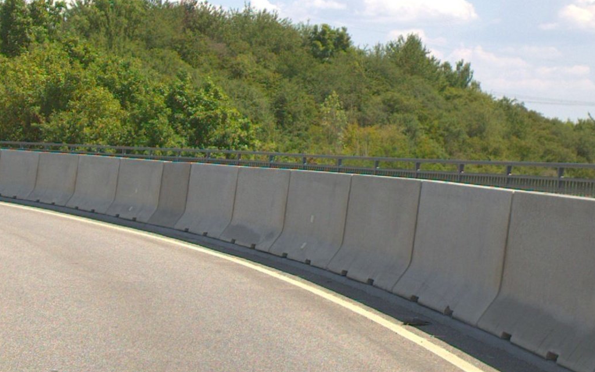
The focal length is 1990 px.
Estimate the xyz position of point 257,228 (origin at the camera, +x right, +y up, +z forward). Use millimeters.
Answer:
(-581, -623, 29142)

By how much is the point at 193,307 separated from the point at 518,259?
3.94 m

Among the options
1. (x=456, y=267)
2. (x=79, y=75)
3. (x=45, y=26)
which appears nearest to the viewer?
(x=456, y=267)

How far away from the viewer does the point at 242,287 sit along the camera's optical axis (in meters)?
21.6

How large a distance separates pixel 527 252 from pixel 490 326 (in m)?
0.76

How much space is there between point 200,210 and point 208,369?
19.7 meters

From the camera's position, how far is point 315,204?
2586 cm

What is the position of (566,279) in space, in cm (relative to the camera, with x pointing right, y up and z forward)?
(196, -68, 1466)

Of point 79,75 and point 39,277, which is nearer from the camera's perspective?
point 39,277

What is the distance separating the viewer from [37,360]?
14.2m

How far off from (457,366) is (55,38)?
60.3m

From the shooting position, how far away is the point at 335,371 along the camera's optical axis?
13891 mm

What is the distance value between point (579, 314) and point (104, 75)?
2036 inches

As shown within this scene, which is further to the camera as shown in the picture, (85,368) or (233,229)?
(233,229)

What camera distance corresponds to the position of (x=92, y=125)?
207ft

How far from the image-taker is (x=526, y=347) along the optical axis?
15002 mm

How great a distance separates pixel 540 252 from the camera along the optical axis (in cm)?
1552

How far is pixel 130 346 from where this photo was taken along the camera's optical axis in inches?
604

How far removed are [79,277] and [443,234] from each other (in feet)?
17.2

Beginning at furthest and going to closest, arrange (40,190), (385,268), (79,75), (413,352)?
1. (79,75)
2. (40,190)
3. (385,268)
4. (413,352)

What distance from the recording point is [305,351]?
15175mm

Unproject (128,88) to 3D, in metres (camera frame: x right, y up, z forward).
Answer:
(-5.69, 3.26, 67.07)
